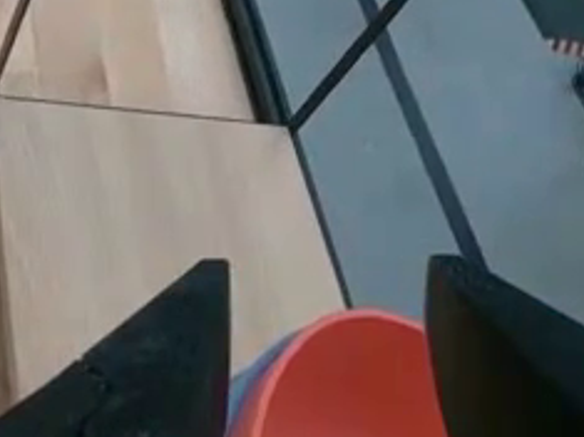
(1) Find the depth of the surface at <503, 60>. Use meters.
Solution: 2.440 m
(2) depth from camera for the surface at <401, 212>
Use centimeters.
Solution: 188.9 cm
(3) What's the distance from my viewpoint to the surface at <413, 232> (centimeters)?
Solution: 187.9 cm
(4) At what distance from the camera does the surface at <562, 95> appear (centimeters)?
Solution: 251.2 cm
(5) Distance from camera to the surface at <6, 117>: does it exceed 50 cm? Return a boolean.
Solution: False
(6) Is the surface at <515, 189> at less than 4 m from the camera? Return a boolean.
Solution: True
